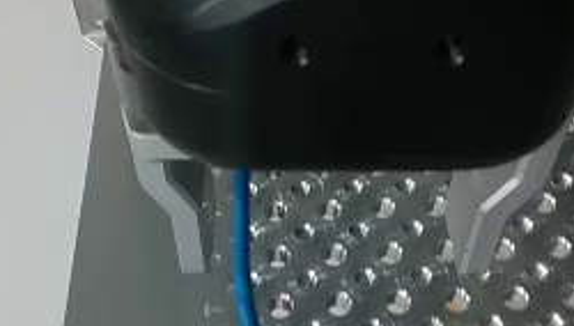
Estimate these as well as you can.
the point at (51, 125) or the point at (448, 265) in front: the point at (448, 265)
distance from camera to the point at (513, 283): 24.0 cm
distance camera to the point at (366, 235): 25.3 cm
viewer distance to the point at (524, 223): 25.8 cm
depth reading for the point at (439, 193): 26.5 cm
